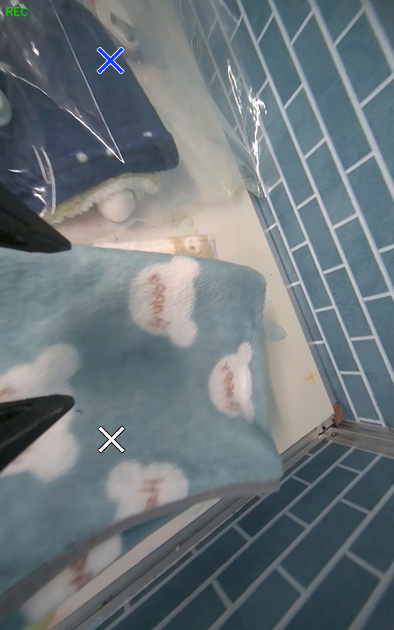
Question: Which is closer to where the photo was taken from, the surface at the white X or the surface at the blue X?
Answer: the surface at the white X

